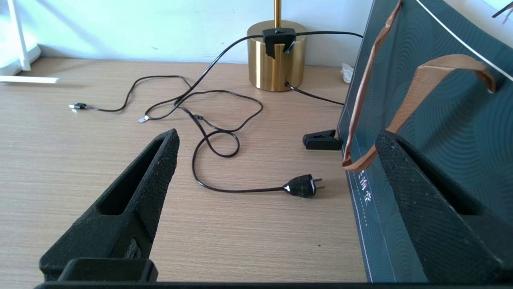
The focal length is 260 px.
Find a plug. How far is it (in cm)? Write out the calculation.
Position in the image: (299, 187)
Opposite edges: (300, 176), (307, 197)
Apparent span = √((307 − 300)² + (197 − 176)²) = 22 px
Physical span ≈ 3.1 cm
Depth = focal length × physical span / apparent span = 260 × 3.1 / 22 = 36.6 cm
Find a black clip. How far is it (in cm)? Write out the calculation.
Position in the image: (319, 141)
Opposite edges: (303, 139), (338, 139)
Apparent span = 338 − 303 = 35 px
Physical span ≈ 5.9 cm
Depth = focal length × physical span / apparent span = 260 × 5.9 / 35 = 43.8 cm
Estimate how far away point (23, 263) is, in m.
0.306
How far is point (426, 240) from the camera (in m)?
0.085
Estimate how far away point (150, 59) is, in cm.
64.2
